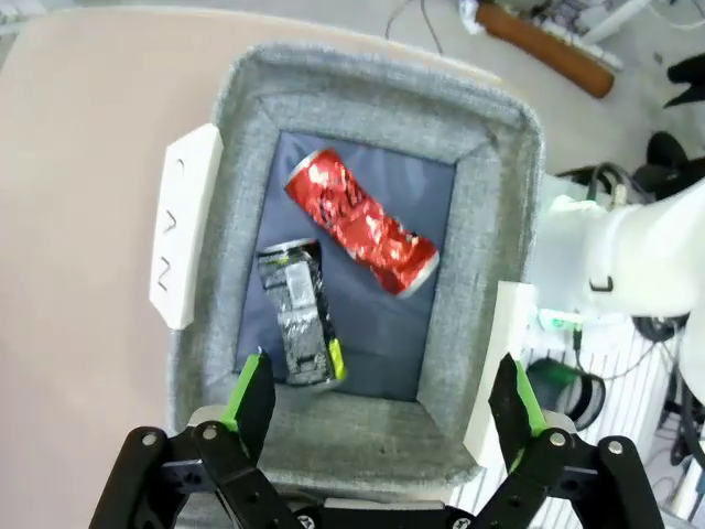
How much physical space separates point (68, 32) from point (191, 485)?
0.462 meters

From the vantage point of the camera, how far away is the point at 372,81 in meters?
0.259

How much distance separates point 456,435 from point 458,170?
0.224 m

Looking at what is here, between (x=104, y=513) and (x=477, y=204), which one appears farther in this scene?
(x=477, y=204)

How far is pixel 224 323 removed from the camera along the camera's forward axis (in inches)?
12.17

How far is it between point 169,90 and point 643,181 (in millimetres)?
1616

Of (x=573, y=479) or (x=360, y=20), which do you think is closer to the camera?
(x=573, y=479)

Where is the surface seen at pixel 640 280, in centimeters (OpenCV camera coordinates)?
(25.9, 0.9, 29.5)

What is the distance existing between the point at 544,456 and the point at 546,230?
0.426 metres

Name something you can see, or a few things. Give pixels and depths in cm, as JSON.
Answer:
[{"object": "black can", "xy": [300, 314], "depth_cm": 28.5}, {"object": "red can", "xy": [362, 220], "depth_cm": 29.4}]

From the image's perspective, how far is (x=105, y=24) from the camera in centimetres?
30.5

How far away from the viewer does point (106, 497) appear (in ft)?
0.229

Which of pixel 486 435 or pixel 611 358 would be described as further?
pixel 611 358

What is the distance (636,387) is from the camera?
0.541 metres

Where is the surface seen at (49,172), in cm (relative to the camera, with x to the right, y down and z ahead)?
(-29.4, -9.5, 30.0)

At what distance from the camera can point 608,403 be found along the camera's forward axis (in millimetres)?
534

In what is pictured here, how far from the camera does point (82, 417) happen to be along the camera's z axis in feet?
1.002

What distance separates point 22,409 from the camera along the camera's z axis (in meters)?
0.295
